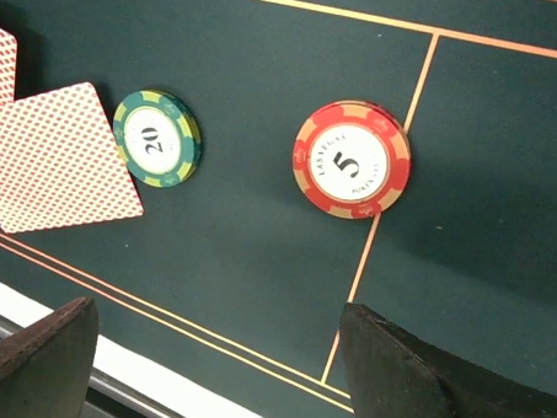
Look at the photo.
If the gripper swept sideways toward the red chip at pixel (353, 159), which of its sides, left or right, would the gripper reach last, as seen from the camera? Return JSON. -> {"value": "right"}
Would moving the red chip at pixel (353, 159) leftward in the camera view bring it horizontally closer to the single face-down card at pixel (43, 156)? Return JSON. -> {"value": "yes"}
